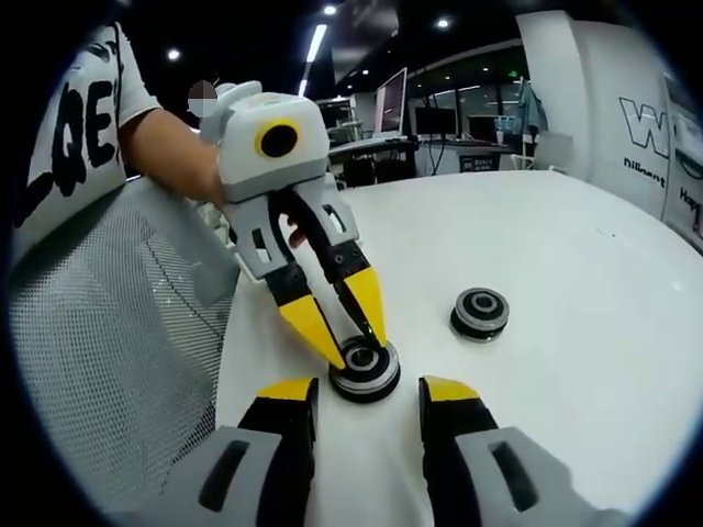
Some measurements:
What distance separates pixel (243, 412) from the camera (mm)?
Estimated at 121 millimeters.

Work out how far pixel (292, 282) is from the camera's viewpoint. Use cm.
That's 13.0 centimeters.

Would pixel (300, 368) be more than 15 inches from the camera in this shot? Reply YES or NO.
NO

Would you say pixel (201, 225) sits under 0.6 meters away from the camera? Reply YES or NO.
YES

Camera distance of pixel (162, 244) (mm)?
Somewhere near 180 millimeters.

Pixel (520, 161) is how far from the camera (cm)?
Roughly 163.8 centimeters.

